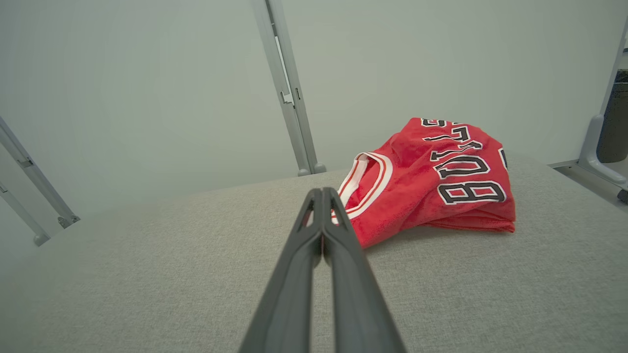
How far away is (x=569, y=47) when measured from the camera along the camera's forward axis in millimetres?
624

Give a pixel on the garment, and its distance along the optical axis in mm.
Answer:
(431, 182), 256 mm

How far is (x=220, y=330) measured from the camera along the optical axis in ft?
0.763

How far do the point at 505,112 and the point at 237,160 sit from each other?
846 mm

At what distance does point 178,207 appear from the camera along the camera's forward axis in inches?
19.47

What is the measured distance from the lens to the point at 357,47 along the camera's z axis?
2.132 ft

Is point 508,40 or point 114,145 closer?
point 508,40

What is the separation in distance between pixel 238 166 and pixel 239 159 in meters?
0.028

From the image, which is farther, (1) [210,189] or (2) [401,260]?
(1) [210,189]

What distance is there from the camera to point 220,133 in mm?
755

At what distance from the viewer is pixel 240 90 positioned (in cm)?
70.3

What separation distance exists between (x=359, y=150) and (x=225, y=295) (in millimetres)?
604

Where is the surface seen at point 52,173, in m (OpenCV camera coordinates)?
(-0.915, -0.002, 0.795)

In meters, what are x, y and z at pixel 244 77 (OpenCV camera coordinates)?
(-0.200, -0.278, 0.689)

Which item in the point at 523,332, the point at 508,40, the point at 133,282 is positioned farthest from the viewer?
the point at 508,40

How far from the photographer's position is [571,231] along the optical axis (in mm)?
232

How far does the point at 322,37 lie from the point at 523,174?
21.82 inches

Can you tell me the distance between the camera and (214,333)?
23.1 centimetres
